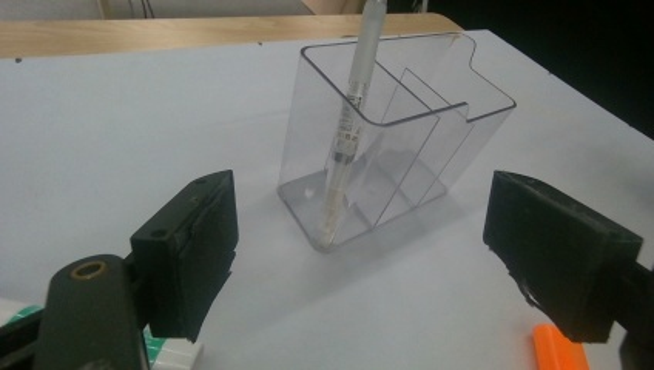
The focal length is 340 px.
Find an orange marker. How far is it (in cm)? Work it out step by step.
Pixel: (559, 353)
Edges: (536, 346), (582, 346)
Size in pixels = 582 - 536 = 46 px
Real size: about 2.5 cm
Depth = focal length * real size / size in pixels = 340 * 2.5 / 46 = 18.5 cm
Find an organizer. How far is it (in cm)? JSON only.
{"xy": [434, 111], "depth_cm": 14.6}
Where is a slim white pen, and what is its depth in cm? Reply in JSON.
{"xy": [347, 134], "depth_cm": 14.2}
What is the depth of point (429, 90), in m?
0.20
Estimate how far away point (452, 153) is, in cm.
19.8
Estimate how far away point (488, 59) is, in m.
0.47
